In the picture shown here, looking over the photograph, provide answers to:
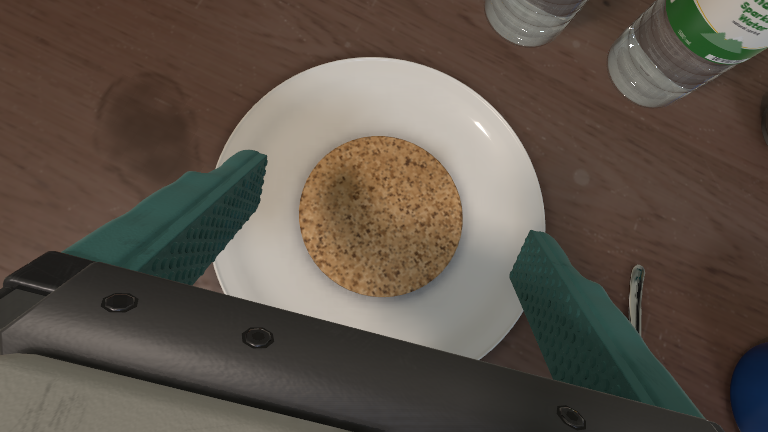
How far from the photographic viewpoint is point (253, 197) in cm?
17.2

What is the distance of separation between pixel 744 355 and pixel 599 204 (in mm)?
130

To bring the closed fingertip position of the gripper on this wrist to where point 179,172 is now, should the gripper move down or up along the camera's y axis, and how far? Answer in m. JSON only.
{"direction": "up", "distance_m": 0.027}

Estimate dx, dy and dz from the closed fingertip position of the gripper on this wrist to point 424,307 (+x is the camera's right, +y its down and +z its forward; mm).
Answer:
(20, 53, 78)

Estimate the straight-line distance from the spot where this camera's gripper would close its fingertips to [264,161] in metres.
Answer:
0.057

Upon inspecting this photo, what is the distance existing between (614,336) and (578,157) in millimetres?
213

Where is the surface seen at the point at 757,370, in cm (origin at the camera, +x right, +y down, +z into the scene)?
(22.6, 9.3, 26.8)

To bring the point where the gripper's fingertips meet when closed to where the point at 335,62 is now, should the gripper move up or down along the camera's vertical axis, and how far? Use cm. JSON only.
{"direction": "up", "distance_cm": 9.7}

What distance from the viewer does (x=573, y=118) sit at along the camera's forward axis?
313 mm

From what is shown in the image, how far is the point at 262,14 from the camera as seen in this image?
300 mm

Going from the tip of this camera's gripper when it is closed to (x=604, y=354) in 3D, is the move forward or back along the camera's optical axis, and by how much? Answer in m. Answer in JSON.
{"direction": "back", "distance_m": 0.071}

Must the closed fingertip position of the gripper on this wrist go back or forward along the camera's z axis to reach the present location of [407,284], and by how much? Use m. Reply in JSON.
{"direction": "forward", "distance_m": 0.075}

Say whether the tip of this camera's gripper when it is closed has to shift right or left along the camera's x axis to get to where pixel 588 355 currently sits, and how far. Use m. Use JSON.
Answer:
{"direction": "right", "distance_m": 0.052}

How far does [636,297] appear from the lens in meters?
0.287

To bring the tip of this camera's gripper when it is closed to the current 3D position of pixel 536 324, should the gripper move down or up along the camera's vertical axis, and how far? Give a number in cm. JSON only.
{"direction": "down", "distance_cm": 3.7}

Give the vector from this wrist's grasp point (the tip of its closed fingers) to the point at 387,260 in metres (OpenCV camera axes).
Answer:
(-0.002, 0.025, 0.076)

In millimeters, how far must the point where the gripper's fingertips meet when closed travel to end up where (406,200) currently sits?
87

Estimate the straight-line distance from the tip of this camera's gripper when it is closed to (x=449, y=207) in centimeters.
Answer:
9.6

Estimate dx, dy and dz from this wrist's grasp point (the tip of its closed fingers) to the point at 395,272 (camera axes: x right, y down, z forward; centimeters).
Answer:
(0.3, 3.2, 7.5)

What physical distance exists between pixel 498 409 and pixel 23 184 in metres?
0.299
